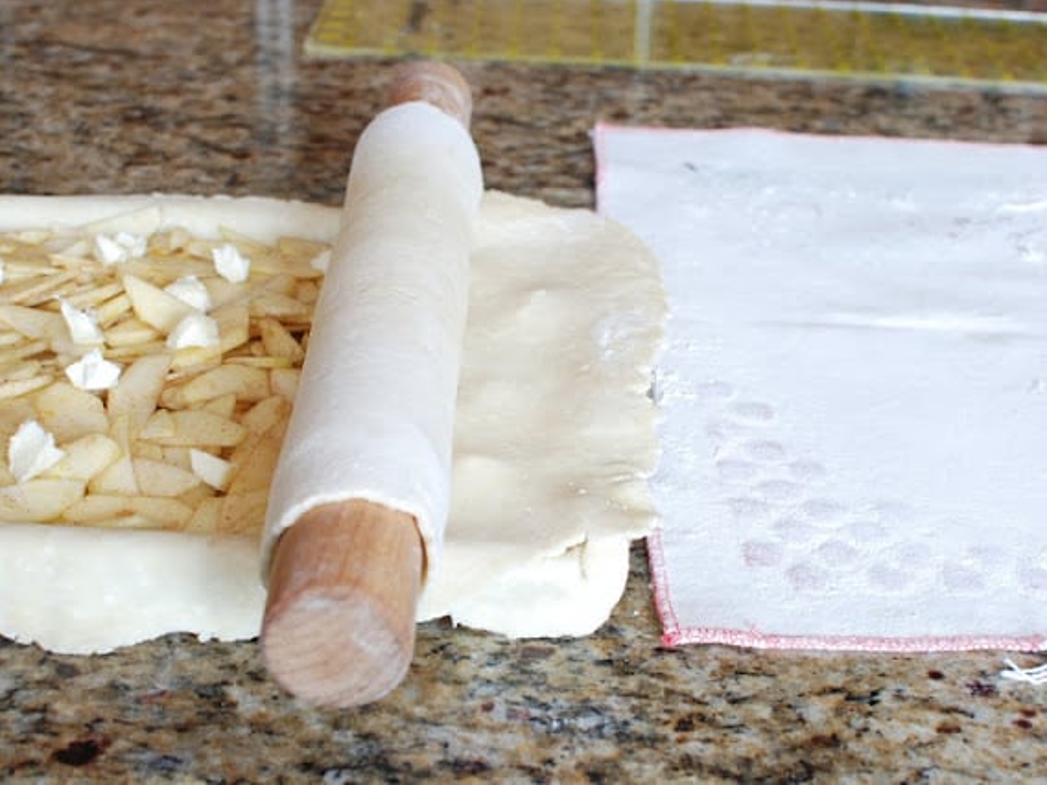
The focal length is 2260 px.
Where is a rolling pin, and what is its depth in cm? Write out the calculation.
Location: (376, 406)
Endpoints: (321, 704), (437, 63)
Span in pixels = √((437 - 321)² + (704 - 63)²) = 651 px
True span ≈ 29.0 cm
Distance = focal length × true span / span in pixels = 2260 × 29.0 / 651 = 100.7 cm
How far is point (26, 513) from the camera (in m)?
1.057
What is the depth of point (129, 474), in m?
1.088
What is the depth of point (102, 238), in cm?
127.6
